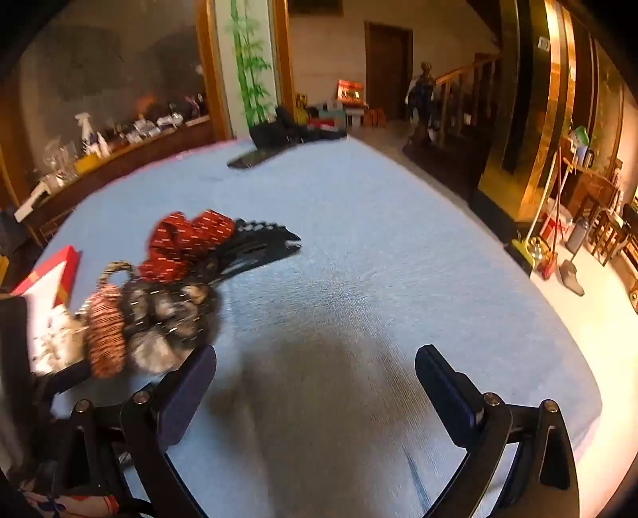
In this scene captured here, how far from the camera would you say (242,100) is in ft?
2.47

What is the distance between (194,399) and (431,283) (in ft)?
0.73

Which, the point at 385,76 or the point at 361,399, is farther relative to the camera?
the point at 385,76

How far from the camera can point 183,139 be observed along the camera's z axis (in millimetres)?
670

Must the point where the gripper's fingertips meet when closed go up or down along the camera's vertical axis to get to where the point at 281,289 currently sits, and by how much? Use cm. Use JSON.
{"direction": "up", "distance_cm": 2.4}

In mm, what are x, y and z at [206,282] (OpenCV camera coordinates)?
(-96, 6, 203)

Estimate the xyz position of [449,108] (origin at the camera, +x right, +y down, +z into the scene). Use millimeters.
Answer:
(1583, -1948, 2044)

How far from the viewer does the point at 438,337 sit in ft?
0.60

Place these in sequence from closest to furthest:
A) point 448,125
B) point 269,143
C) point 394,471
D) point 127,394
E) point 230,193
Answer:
point 394,471 < point 127,394 < point 230,193 < point 269,143 < point 448,125

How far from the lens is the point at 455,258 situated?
246 millimetres

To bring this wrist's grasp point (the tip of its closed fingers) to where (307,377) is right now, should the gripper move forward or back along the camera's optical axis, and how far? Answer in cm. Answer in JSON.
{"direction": "forward", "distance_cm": 4.1}

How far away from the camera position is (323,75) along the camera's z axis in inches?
119.98

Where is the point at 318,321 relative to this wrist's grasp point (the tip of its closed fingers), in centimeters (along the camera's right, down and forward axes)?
(0.2, 0.2, 7.5)

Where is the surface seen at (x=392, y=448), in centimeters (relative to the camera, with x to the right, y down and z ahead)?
(5.2, 11.6, 12.8)

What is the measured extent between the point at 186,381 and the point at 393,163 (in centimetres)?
50.0

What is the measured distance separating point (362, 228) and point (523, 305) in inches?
8.42

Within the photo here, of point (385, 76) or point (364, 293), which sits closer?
point (364, 293)

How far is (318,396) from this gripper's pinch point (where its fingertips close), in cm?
5.8

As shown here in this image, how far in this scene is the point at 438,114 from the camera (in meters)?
2.05

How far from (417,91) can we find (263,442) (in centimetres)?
293.0

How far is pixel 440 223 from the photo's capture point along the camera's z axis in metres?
0.29

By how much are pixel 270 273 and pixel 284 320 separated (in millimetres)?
61

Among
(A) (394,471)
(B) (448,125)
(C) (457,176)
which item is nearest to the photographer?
(A) (394,471)

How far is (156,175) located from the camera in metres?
0.51

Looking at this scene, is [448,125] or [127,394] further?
[448,125]

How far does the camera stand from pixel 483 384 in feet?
0.48

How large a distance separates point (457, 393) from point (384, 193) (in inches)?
13.15
